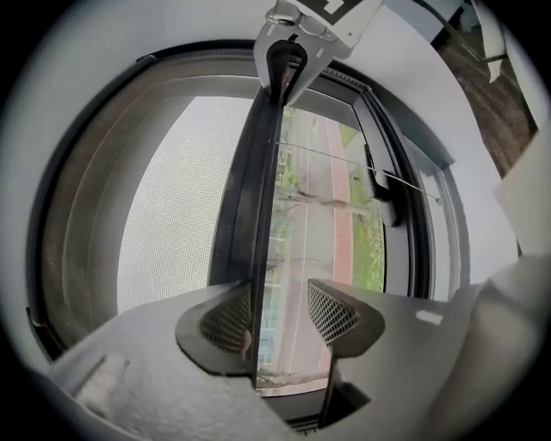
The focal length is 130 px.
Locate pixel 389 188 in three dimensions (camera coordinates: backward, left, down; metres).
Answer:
(-0.198, -0.214, -0.056)

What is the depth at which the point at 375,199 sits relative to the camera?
0.21m

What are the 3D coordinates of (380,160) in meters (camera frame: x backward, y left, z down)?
(-0.232, -0.234, -0.128)

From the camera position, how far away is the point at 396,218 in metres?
0.18

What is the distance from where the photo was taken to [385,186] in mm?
203

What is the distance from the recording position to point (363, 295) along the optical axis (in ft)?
0.21

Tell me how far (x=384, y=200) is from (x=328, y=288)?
21.2cm

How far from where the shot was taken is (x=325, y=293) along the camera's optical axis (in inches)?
3.17

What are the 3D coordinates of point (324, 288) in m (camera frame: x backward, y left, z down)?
(-0.086, -0.035, 0.052)

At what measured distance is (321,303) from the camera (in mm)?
83

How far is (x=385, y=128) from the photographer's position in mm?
219

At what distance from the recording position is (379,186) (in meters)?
0.20

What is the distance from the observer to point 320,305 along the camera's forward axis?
0.277 ft
